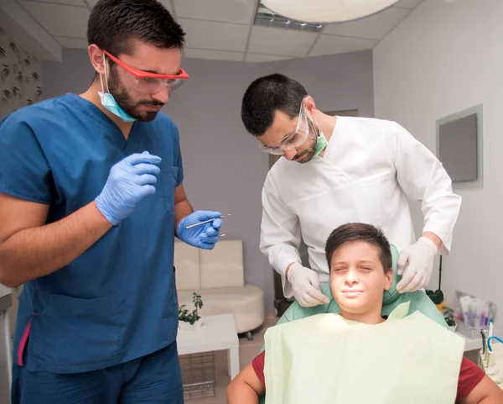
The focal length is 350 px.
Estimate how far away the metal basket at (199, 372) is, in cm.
270.5
